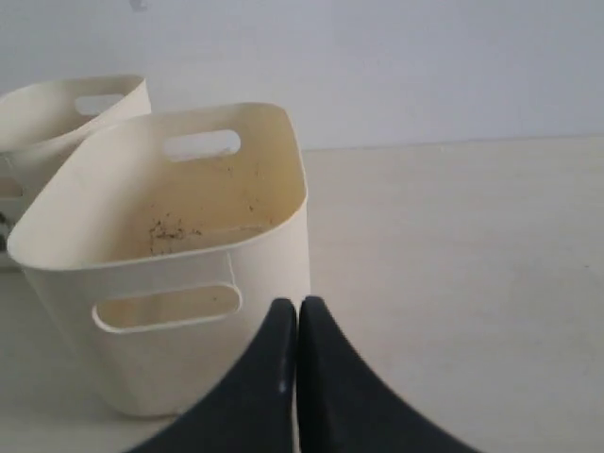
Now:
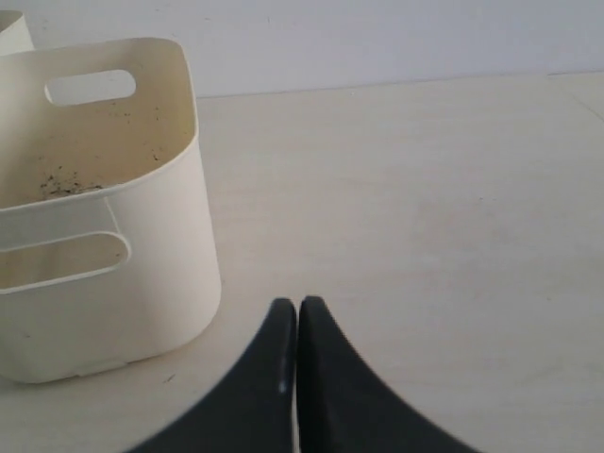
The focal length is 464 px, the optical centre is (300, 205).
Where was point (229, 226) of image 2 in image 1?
[318, 279]
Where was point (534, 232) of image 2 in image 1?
out of view
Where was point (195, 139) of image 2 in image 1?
[305, 202]
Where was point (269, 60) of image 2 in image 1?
[357, 118]
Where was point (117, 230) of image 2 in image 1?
[233, 283]
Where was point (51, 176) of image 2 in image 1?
[159, 222]
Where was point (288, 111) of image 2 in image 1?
[374, 166]
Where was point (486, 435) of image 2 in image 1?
out of view
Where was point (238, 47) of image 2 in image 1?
[328, 106]
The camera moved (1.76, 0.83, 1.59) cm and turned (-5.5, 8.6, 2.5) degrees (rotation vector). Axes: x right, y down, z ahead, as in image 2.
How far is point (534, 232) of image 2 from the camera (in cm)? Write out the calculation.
In image 1: out of view, so can't triangulate
Depth ≈ 38.7 cm
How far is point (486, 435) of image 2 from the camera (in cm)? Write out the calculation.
In image 1: out of view, so can't triangulate
Depth ≈ 25.7 cm
